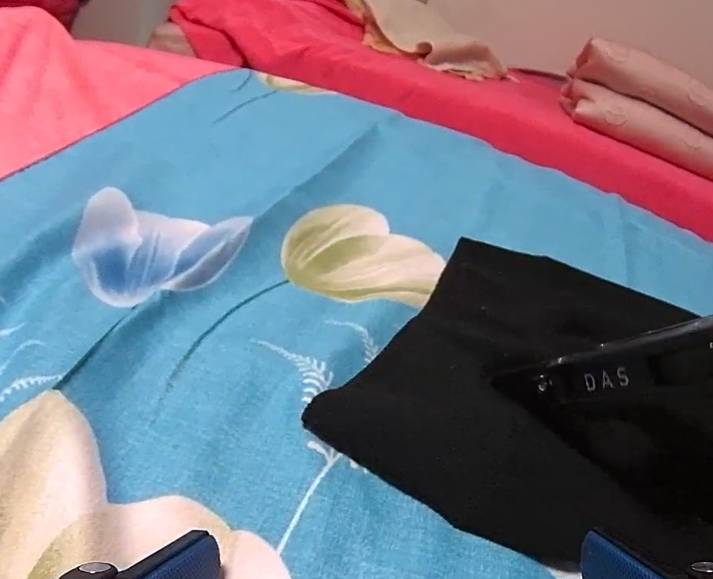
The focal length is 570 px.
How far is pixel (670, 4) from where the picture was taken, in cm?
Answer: 133.3 centimetres or so.
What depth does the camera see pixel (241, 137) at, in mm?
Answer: I'd estimate 478 millimetres.
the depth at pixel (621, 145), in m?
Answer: The camera is 1.026 metres from pixel (621, 145).
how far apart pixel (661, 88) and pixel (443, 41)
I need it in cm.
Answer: Best guess: 48.2 centimetres.
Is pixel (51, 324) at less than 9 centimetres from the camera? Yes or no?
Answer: No.
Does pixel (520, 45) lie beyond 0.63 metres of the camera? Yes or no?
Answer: Yes.
